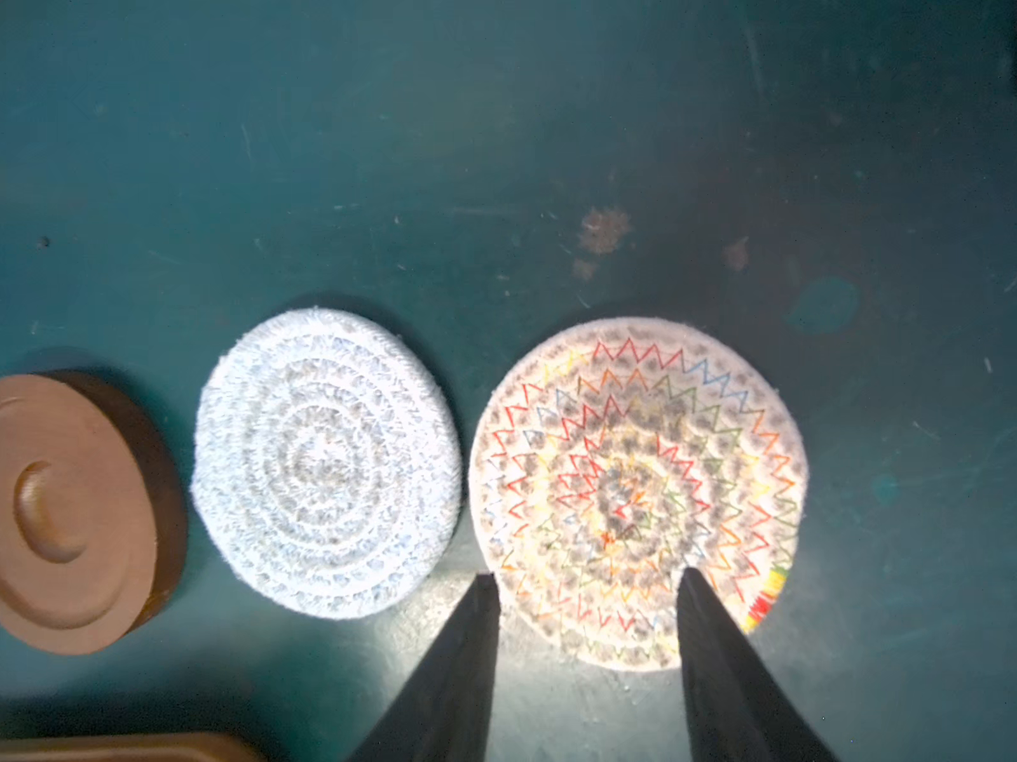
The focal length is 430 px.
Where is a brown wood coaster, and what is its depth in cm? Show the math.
Position in the image: (74, 490)
Endpoints: (76, 372), (76, 654)
Apparent span = 654 − 372 = 282 px
True span ≈ 10.8 cm
Depth = focal length × true span / apparent span = 430 × 10.8 / 282 = 16.5 cm
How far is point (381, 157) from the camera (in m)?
0.145
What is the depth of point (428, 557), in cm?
15.1
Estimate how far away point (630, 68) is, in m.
0.131
